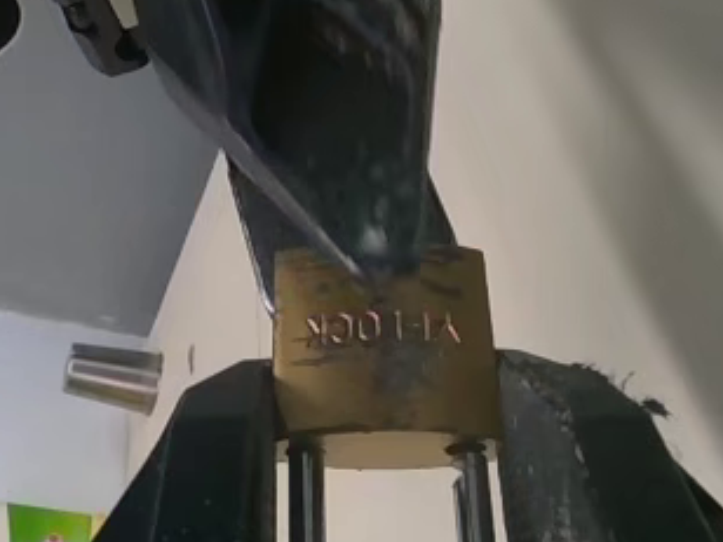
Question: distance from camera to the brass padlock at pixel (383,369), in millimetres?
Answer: about 95 millimetres

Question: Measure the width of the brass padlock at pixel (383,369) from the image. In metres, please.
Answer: about 0.023 metres

